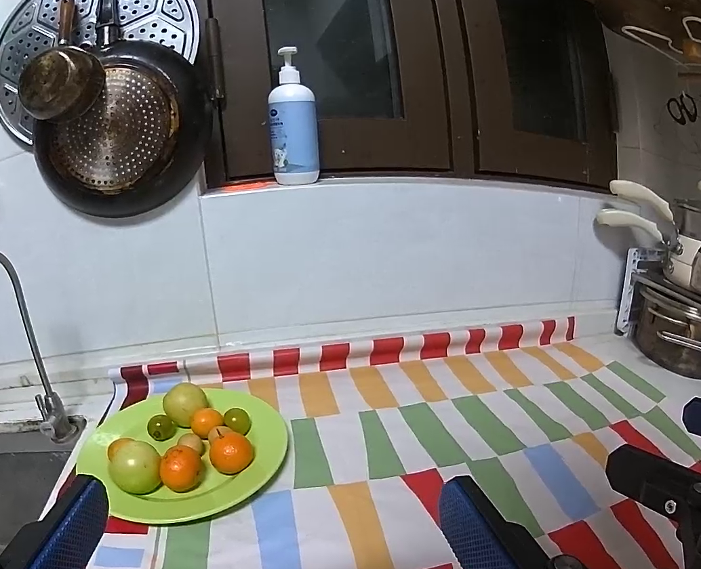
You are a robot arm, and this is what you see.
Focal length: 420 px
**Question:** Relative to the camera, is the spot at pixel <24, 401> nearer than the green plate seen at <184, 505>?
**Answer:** Nope.

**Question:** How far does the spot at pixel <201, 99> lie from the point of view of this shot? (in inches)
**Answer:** It's 17 in away.

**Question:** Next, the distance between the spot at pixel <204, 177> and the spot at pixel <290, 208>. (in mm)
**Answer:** About 127 mm.

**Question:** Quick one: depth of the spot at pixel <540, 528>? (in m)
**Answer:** Around 0.28 m.

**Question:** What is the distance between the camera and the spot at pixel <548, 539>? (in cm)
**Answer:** That's 27 cm.

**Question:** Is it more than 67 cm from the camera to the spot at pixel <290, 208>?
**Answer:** Nope.

